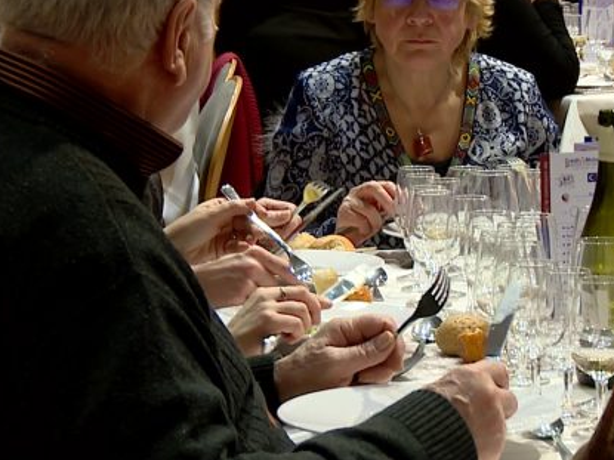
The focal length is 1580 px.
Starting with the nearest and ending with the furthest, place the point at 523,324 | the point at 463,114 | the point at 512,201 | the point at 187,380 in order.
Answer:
1. the point at 187,380
2. the point at 523,324
3. the point at 512,201
4. the point at 463,114

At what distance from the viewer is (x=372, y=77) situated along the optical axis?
3.89 m

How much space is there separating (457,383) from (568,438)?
205 mm

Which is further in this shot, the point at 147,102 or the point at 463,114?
the point at 463,114

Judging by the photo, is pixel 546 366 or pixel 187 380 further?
pixel 546 366

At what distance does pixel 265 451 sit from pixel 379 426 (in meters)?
0.16

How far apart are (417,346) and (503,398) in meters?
0.55

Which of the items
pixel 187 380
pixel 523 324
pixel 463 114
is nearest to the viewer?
pixel 187 380

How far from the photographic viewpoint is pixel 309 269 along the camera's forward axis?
2950 mm

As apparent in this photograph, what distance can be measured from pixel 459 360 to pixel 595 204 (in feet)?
1.56

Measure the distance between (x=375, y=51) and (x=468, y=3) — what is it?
26 cm

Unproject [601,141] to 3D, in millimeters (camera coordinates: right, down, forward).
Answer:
(497, -150, 2643)

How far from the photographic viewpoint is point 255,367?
90.0 inches

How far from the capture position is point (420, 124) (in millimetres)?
3859

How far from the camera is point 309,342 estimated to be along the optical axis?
227 cm

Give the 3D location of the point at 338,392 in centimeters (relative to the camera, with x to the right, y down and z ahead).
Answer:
(4, 22, 219)

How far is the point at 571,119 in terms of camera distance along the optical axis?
4.36m

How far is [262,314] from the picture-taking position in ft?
7.96

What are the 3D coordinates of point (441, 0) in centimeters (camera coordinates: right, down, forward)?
(32, -55, 380)

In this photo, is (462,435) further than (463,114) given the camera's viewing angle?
No

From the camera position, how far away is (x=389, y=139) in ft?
12.6

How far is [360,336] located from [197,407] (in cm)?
61

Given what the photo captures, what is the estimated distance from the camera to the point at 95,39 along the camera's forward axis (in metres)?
1.81
